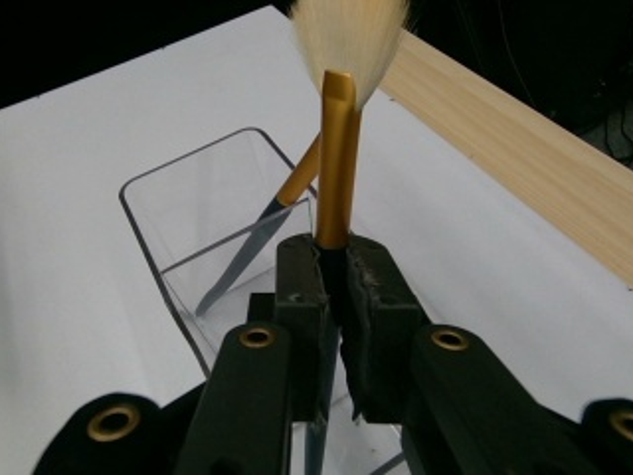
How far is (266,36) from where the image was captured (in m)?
0.408

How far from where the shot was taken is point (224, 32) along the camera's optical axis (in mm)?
419

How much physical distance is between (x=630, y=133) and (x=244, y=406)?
1.587 m

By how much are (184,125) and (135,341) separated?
183 mm

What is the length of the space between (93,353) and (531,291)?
23.7cm

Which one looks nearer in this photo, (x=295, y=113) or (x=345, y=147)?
(x=345, y=147)

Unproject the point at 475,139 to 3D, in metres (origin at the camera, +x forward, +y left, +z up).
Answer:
(0.339, -0.121, 0.075)

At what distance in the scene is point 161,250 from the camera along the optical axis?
167 millimetres

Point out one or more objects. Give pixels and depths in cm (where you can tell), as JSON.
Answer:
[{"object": "clear organiser", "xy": [163, 238]}, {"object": "light wood strip", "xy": [558, 187], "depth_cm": 30.6}, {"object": "makeup brush", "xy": [339, 157], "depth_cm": 8.7}]

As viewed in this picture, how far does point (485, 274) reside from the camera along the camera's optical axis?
24.4 centimetres

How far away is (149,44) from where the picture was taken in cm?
43.7

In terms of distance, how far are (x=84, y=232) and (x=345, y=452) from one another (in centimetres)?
21.3

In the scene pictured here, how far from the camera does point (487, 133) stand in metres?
0.342

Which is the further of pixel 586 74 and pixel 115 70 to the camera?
pixel 586 74

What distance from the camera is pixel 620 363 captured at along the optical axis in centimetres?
21.1

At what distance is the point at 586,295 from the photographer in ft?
0.764

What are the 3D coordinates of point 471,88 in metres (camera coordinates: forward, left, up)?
(0.377, -0.132, 0.128)

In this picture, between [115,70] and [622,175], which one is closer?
[622,175]
